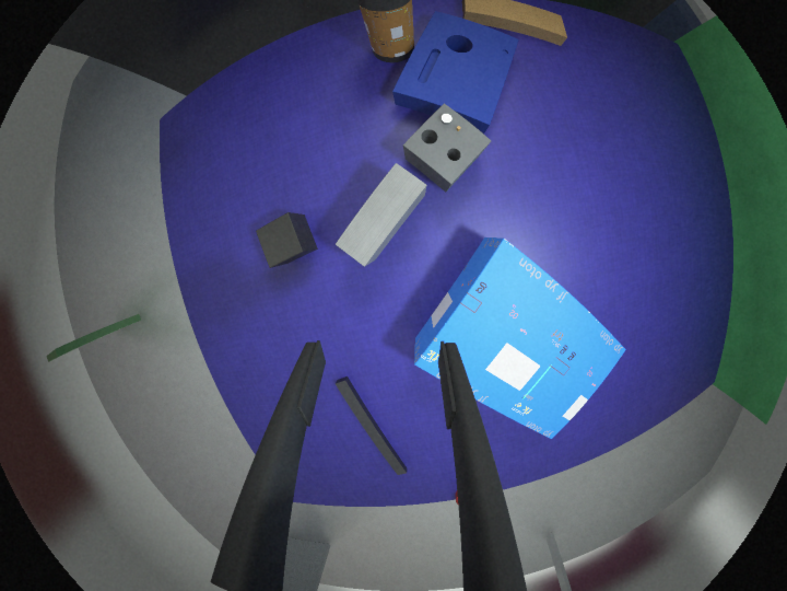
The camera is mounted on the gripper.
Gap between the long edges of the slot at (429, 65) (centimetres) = 1.2
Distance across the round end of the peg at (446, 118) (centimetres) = 1.2
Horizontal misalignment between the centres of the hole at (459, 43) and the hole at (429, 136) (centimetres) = 17.2
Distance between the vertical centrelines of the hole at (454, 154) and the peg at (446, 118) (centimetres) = 4.4
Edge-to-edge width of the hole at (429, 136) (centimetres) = 1.9
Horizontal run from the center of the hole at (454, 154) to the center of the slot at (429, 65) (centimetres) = 14.3
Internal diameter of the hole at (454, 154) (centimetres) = 1.6
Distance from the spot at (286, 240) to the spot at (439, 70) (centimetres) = 29.9
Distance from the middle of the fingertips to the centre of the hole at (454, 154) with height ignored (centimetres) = 16.7
